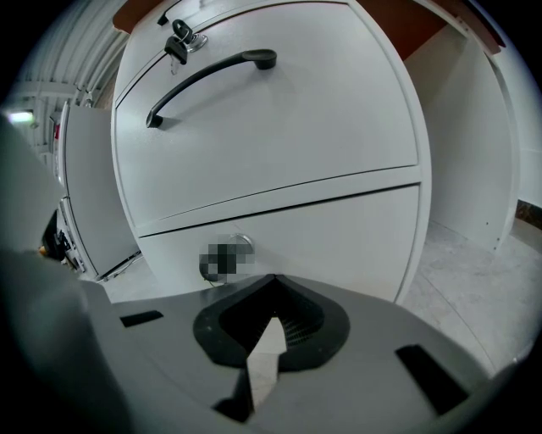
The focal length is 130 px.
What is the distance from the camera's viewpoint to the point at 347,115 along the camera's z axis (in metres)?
0.06

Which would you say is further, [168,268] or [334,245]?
[168,268]

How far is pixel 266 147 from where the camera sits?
73 mm

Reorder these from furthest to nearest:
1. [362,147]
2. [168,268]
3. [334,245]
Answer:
[168,268], [334,245], [362,147]

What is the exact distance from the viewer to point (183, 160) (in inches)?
3.21

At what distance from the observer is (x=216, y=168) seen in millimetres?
81

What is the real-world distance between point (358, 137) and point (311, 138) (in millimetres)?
30

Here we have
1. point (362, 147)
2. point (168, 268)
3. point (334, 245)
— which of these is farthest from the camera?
point (168, 268)

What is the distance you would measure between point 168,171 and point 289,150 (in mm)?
99

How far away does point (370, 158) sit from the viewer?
67 mm

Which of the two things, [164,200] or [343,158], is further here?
[164,200]

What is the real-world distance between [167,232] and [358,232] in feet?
0.55

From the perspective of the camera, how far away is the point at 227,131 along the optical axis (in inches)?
2.86

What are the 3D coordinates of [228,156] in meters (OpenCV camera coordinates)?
(-0.031, -0.038, 0.077)

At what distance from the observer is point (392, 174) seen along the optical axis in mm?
66

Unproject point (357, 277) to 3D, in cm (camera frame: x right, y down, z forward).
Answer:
(7.1, 5.5, 9.2)

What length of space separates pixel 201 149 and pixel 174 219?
66 millimetres

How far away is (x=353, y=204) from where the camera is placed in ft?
0.25

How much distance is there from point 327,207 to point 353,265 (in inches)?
2.19

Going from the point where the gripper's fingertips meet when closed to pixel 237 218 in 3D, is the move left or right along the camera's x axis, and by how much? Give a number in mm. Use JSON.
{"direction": "left", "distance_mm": 20}

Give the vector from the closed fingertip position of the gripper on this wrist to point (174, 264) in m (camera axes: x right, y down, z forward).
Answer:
(-0.107, 0.005, 0.010)

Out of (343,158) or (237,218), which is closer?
(343,158)

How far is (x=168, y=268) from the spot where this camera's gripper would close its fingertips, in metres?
0.12

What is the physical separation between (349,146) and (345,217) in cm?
4.6

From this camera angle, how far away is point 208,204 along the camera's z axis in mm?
89

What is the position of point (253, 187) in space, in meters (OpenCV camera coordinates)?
(-0.014, -0.017, 0.082)
